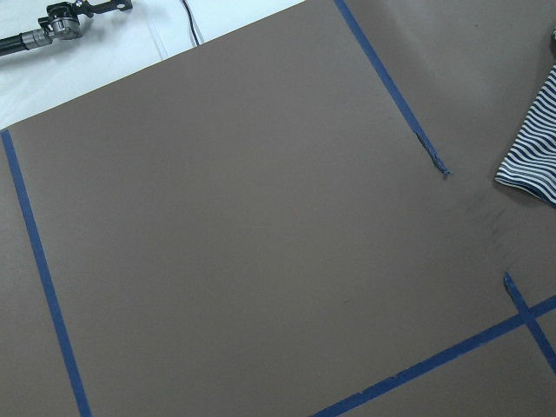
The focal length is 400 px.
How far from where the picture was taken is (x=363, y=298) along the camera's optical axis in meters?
0.381

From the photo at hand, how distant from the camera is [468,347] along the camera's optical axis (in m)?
0.365

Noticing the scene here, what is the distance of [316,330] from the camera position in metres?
0.376

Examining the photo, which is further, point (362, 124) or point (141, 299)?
point (362, 124)

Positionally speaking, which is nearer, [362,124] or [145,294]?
[145,294]

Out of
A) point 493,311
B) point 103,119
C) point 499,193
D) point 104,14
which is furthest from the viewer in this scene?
point 104,14

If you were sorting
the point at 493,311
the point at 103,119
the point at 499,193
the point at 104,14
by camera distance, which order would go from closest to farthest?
the point at 493,311 → the point at 499,193 → the point at 103,119 → the point at 104,14

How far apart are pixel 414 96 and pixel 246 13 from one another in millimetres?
298

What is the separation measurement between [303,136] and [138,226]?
19.3cm

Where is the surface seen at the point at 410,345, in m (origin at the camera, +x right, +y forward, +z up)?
(0.120, 0.369, -0.123)

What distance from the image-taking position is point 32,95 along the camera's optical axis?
570 mm

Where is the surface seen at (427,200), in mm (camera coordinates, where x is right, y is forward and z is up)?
(148, 401, 11)

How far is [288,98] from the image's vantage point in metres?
0.437

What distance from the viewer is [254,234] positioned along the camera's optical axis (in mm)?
402

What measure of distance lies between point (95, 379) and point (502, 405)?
36.9cm

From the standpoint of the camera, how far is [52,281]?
0.402m

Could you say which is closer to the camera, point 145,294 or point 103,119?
point 145,294

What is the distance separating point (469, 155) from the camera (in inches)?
16.14

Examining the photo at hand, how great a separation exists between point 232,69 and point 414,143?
0.700ft

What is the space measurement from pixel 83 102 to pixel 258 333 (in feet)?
1.034

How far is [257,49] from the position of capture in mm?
454

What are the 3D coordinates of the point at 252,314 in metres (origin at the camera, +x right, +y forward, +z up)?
(-0.025, 0.384, -0.098)

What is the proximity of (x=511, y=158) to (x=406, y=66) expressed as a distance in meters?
0.145
